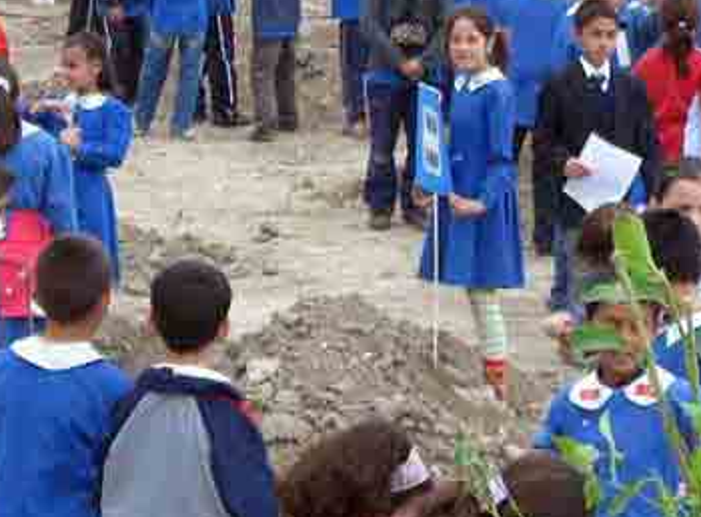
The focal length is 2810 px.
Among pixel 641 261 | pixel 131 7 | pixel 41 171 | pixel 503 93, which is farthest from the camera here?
pixel 131 7

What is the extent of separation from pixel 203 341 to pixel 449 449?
3250 mm

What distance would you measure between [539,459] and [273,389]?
4.81 metres

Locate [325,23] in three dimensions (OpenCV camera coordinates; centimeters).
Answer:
(-21, -195, 2325)

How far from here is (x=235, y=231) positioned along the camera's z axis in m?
16.4

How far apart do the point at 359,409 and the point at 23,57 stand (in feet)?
37.4

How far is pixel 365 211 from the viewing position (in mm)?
16986

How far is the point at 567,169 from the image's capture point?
12.1 meters

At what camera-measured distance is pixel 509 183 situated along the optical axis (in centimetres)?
1243

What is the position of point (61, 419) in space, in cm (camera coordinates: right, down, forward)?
(-74, 41, 717)

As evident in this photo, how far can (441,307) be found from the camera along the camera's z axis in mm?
14544

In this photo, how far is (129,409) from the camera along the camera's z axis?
7002mm

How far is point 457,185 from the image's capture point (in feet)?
41.0

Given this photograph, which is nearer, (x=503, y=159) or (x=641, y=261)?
(x=641, y=261)

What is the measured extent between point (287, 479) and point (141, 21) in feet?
43.8

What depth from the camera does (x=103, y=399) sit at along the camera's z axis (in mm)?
7194

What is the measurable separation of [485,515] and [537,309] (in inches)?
346

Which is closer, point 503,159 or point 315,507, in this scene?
point 315,507

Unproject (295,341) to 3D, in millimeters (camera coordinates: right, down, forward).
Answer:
(-222, 335, 11372)

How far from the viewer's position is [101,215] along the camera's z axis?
11801 millimetres

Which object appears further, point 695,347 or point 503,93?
point 503,93

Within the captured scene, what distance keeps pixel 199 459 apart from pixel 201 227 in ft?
31.8

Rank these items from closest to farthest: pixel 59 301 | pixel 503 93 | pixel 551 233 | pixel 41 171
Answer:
pixel 59 301
pixel 41 171
pixel 503 93
pixel 551 233
